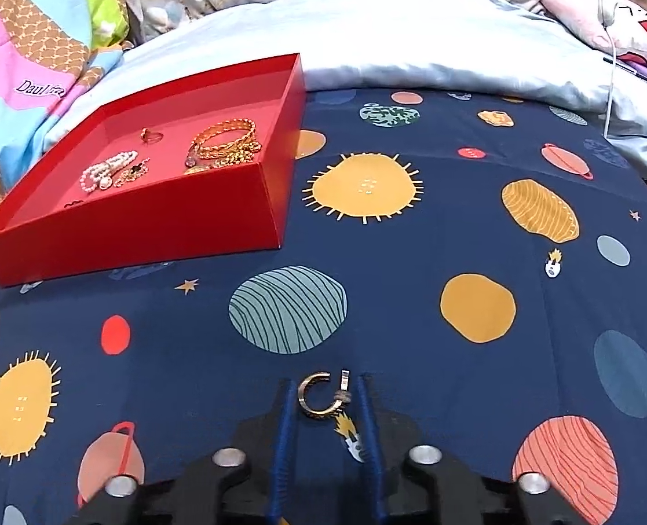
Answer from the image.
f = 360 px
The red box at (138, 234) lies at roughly 167 mm from the camera.
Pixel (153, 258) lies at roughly 181 mm from the camera.
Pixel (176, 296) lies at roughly 164 mm from the camera.
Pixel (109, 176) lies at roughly 281 mm from the camera.
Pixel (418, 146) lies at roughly 244 mm from the camera.
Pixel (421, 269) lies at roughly 160 mm from the camera.
